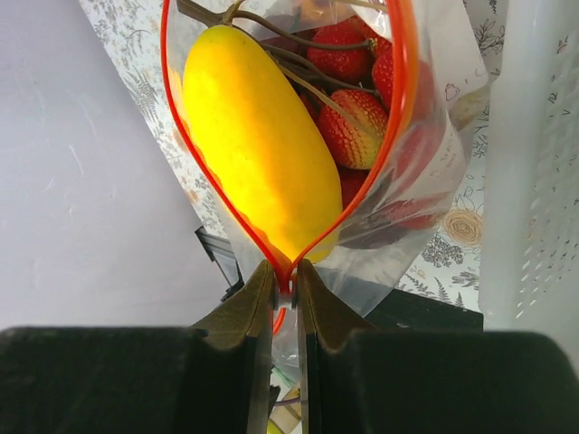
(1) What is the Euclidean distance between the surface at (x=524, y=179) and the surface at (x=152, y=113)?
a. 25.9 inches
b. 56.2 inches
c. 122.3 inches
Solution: a
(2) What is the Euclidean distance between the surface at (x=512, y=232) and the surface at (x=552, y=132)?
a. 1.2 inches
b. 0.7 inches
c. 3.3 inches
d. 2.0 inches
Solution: d
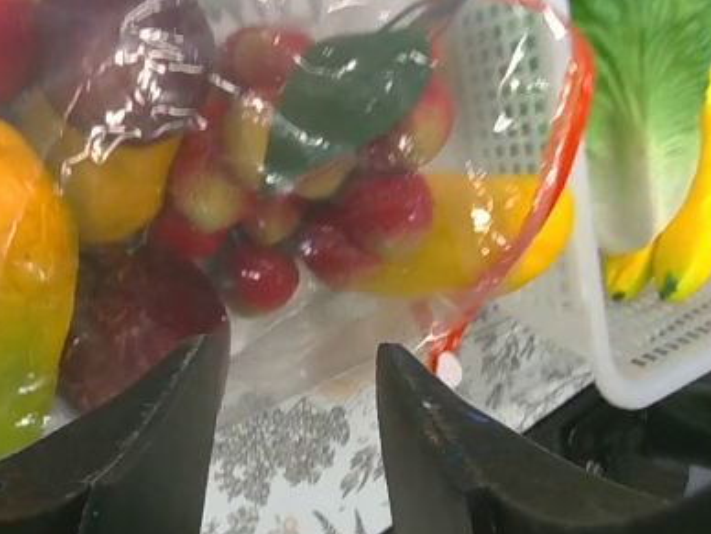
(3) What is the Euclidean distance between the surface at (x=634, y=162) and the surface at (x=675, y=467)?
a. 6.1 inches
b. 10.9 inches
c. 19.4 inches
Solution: b
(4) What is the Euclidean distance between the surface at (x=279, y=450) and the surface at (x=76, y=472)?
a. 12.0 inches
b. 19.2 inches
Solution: a
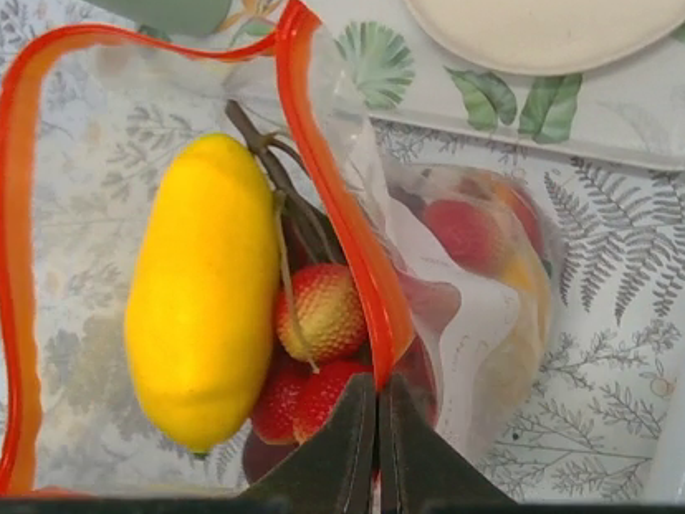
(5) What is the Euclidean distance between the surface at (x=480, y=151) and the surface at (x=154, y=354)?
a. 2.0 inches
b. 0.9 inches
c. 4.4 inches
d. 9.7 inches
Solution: d
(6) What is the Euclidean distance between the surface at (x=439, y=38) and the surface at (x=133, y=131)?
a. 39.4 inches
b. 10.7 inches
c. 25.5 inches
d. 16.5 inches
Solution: b
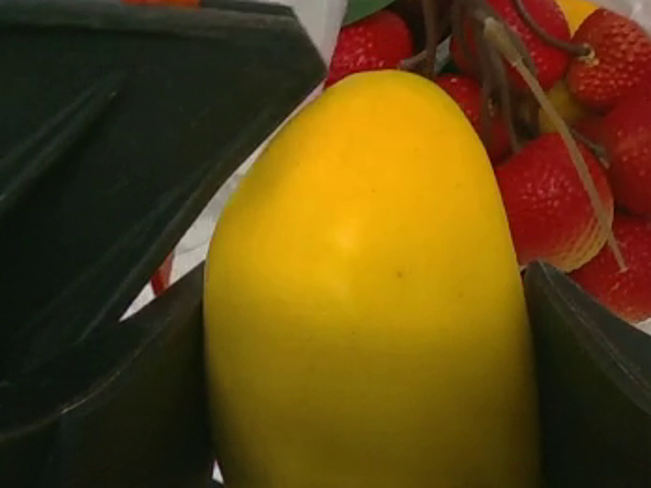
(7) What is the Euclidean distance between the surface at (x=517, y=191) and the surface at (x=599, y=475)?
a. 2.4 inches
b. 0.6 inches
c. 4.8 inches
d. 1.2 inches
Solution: c
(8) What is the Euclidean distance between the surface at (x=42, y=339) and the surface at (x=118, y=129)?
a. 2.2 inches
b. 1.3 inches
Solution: b
